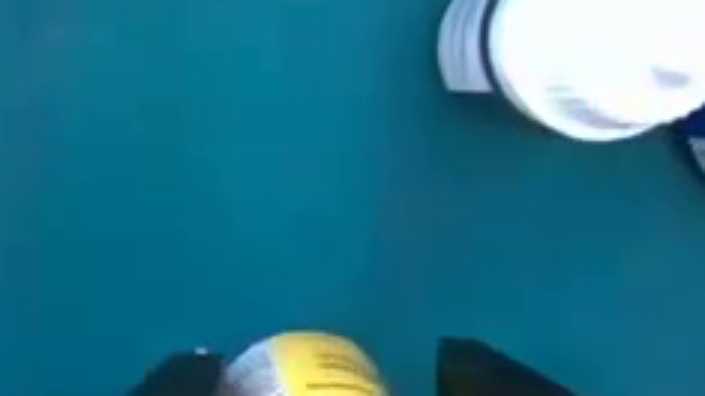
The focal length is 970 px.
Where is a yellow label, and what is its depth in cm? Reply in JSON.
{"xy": [331, 373], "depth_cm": 9.7}
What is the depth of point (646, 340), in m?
0.120
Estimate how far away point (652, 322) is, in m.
0.119
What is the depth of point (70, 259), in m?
0.120
